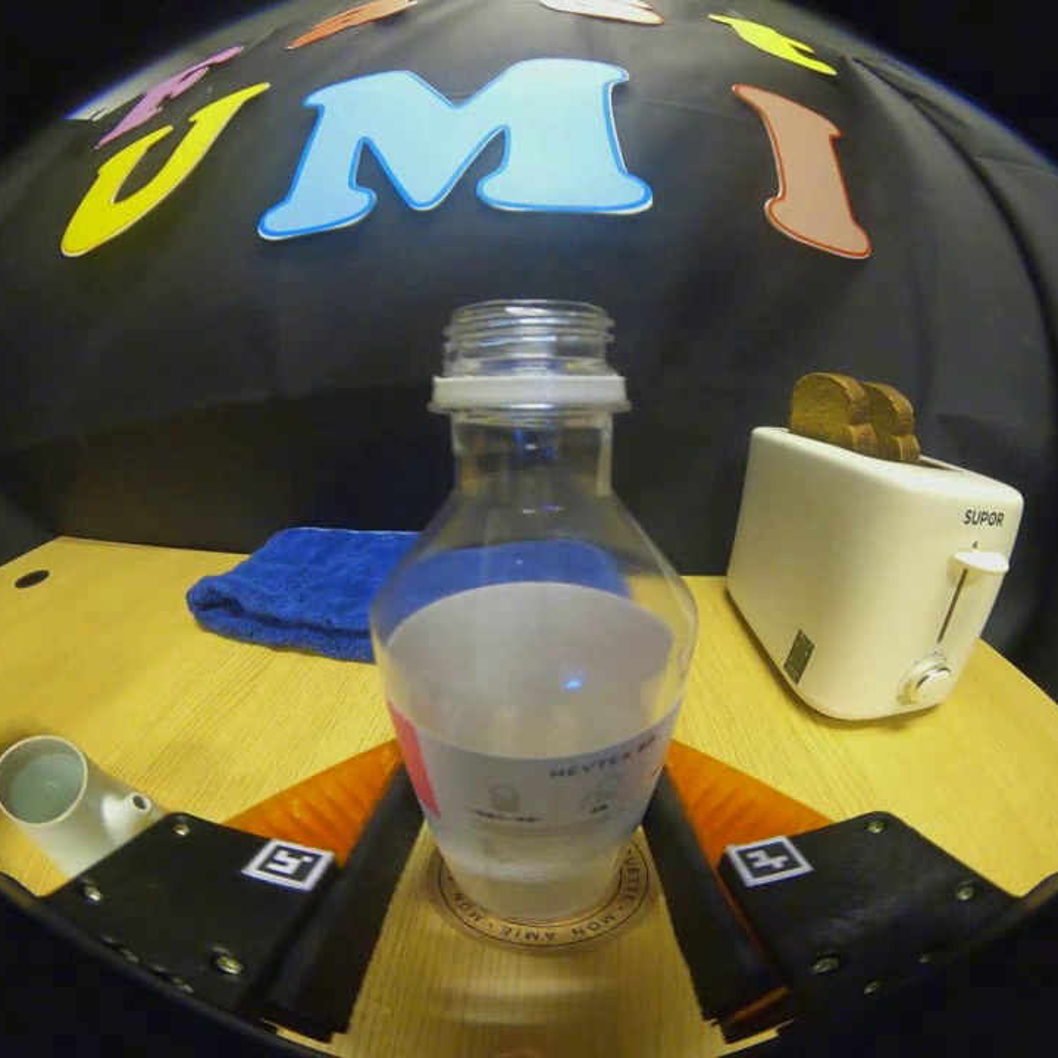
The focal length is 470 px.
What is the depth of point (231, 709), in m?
0.227
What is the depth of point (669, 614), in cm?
8.1
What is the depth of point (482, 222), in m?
0.324
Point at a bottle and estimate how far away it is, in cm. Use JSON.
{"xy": [532, 604], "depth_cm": 7.5}
